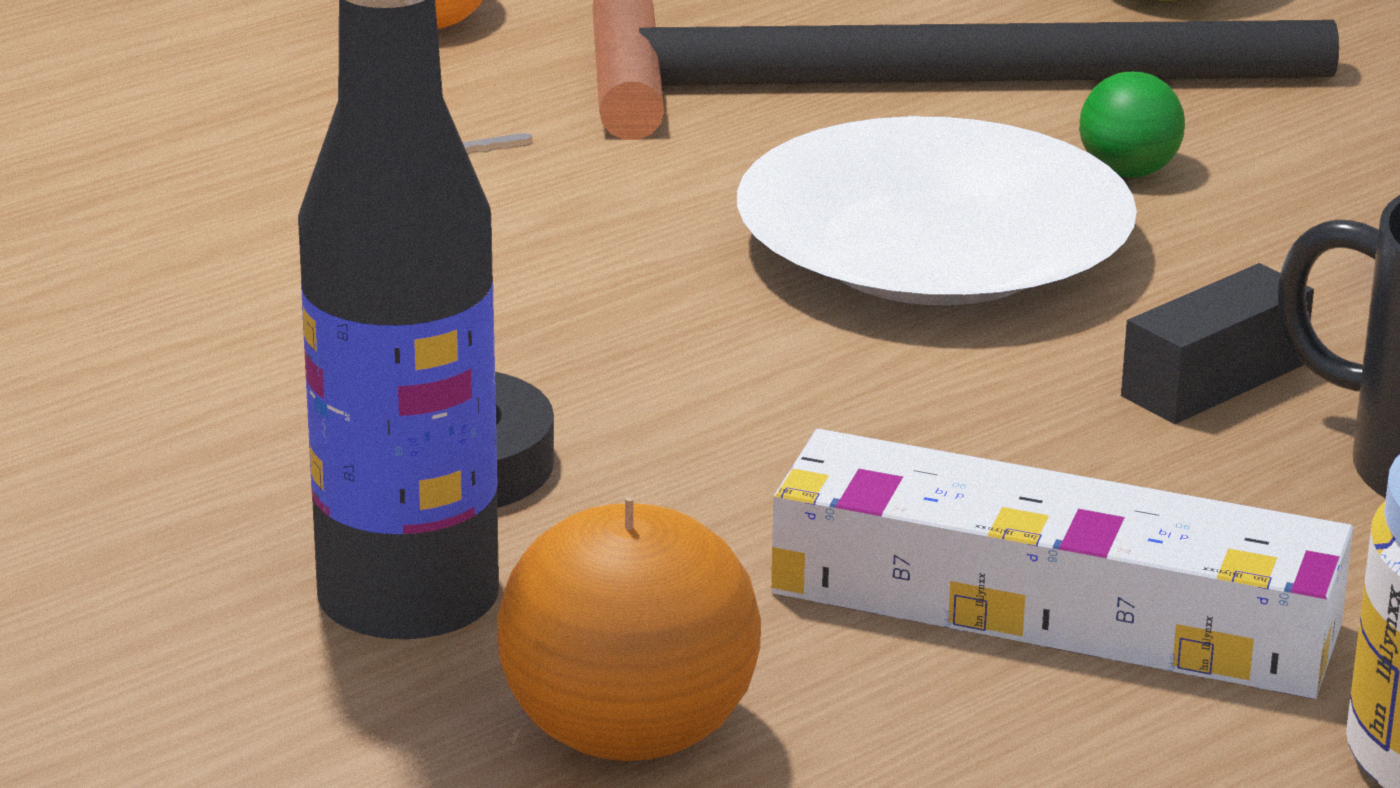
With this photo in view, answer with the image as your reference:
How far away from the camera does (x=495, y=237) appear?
4.557ft

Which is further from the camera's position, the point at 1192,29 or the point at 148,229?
the point at 1192,29

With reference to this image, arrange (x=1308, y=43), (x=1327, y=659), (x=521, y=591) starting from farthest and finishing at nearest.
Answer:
(x=1308, y=43) → (x=1327, y=659) → (x=521, y=591)

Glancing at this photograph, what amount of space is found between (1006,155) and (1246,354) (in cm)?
18.3

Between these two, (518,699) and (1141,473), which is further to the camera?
(1141,473)

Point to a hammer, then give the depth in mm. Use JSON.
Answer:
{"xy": [930, 54], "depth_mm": 1503}

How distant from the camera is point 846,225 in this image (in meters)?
1.392

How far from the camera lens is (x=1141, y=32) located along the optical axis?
1510 millimetres

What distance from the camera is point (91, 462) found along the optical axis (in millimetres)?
1235

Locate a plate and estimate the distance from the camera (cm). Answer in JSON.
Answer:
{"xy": [936, 207], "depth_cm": 140.7}

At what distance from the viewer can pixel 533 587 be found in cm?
105.4

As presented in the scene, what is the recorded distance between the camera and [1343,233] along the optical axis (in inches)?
48.28

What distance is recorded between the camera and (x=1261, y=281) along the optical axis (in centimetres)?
129.5

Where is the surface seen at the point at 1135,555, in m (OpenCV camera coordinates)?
(0.138, 0.051, 1.116)

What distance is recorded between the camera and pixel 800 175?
1.407 meters

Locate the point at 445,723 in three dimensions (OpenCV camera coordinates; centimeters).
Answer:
(-7.9, 10.2, 109.9)

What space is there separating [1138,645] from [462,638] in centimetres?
21.7

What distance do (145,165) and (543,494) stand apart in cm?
30.9

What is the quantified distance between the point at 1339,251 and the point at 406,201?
1.523 ft
